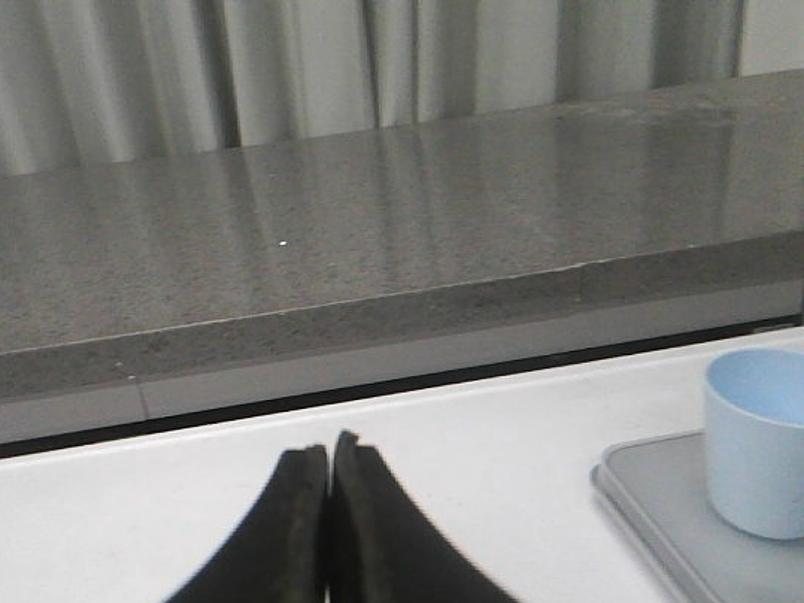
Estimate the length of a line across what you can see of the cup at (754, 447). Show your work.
Physical size: about 9.8 cm
Edge pixels: (754, 348), (754, 533)
Size in the image = 533 - 348 = 185 px
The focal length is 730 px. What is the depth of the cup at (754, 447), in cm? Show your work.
Distance = focal length * physical size / size in the image = 730 * 9.8 / 185 = 38.7 cm
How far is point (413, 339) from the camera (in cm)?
61.5
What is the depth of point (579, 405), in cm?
58.6
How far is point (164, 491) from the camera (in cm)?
54.6
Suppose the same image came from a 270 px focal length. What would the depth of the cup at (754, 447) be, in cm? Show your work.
Distance = focal length * physical size / size in the image = 270 * 9.8 / 185 = 14.3 cm
